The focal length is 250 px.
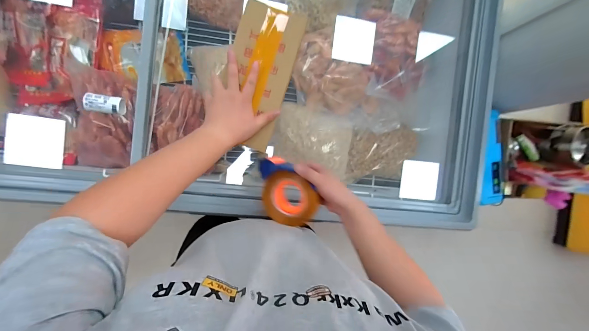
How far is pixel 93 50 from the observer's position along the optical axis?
790 mm

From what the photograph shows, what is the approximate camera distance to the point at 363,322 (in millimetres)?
254

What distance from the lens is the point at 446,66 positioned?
0.859m

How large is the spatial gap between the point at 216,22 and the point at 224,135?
61.9 cm

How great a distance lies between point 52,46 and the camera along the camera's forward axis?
0.742 meters

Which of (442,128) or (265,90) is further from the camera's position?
(442,128)

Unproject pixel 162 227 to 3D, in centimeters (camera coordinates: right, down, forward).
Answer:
(-44.3, 20.6, 84.1)

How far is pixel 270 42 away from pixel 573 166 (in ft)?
4.041

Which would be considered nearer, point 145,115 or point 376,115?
point 145,115

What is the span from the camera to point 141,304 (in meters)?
0.239

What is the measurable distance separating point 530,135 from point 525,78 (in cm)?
40.9

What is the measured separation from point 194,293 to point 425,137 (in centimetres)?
92.4

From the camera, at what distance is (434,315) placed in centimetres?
34.1

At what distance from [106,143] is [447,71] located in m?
1.100

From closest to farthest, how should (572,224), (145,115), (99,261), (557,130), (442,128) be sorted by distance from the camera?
(99,261)
(145,115)
(442,128)
(557,130)
(572,224)

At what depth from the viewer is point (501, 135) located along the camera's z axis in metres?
0.999

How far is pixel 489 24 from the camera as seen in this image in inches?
29.73

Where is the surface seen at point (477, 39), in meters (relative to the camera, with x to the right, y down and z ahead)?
(0.562, -0.387, 0.771)

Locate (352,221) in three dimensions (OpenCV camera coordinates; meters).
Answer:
(0.110, 0.106, 0.481)

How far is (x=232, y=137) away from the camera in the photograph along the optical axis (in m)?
0.436

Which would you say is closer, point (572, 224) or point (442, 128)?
point (442, 128)

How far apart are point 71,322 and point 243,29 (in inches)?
20.02

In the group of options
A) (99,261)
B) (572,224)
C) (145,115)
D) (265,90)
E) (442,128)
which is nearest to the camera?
(99,261)
